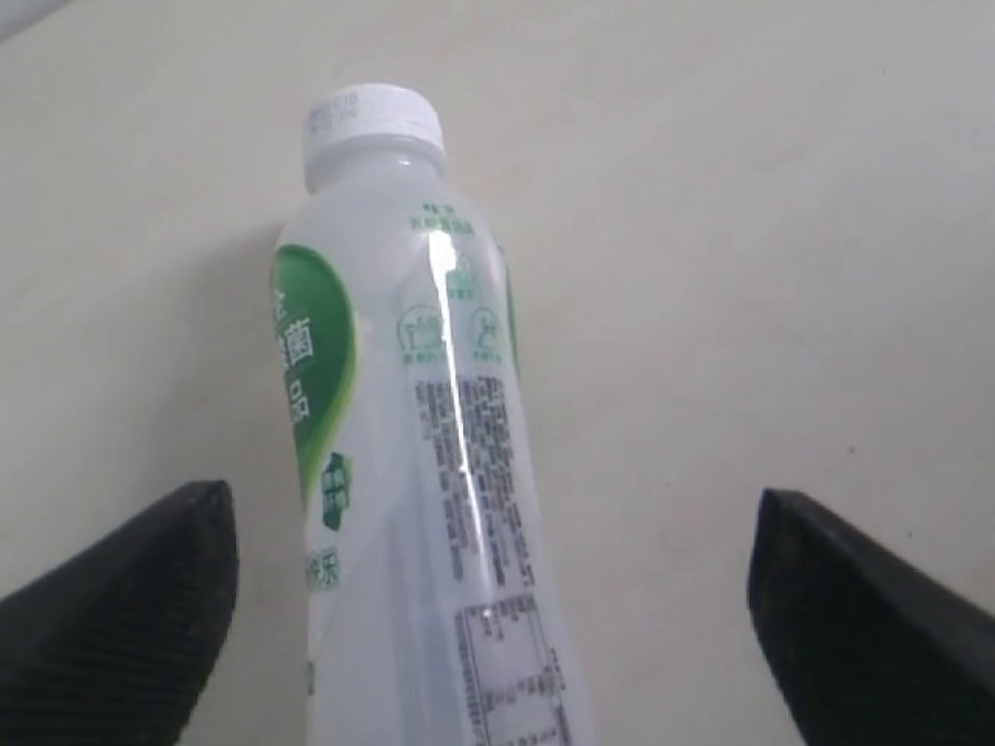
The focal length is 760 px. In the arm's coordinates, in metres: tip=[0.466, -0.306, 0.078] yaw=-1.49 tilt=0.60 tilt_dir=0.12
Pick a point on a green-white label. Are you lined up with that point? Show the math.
Green-white label: at (422, 437)
Spot straight below the gripper: (507, 538)
Error right in the image ≈ -0.018 m
Error up in the image ≈ 0.022 m
Image right, in the arm's axes = (cos(yaw), sin(yaw)) = (cos(-1.49), sin(-1.49)) = (0.081, -0.997)
Image up, in the arm's axes = (-sin(yaw), cos(yaw)) = (0.997, 0.081)
Move = error right × image right + error up × image up = -0.018 × (0.081, -0.997) + 0.022 × (0.997, 0.081) = (0.020, 0.020) m
Goal = tip + move = (0.466, -0.306) + (0.020, 0.020) = (0.486, -0.286) m
Distance to move = √(0.020² + 0.020²) = 0.028 m
Lined up (within 0.02 m)? 0.028 ≥ 0.02, so no
